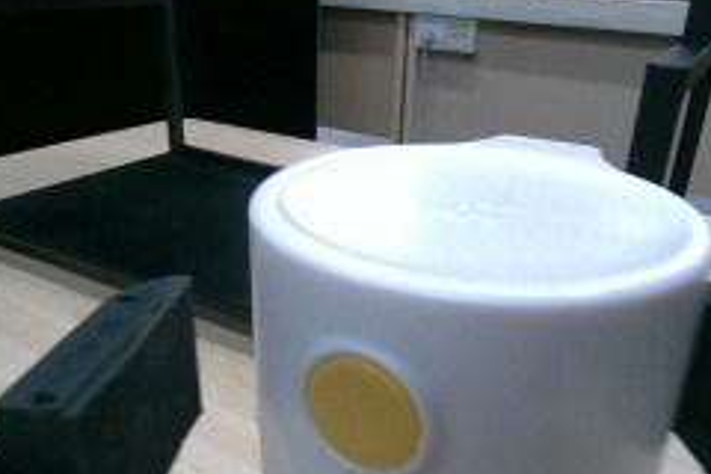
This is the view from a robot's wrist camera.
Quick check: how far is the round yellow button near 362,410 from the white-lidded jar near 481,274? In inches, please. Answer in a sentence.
The straight-line distance between the round yellow button near 362,410 and the white-lidded jar near 481,274 is 0.8 inches.
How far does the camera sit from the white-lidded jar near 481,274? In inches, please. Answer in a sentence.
The white-lidded jar near 481,274 is at a depth of 2.5 inches.
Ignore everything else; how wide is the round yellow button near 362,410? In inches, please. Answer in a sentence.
The round yellow button near 362,410 has a width of 0.5 inches.
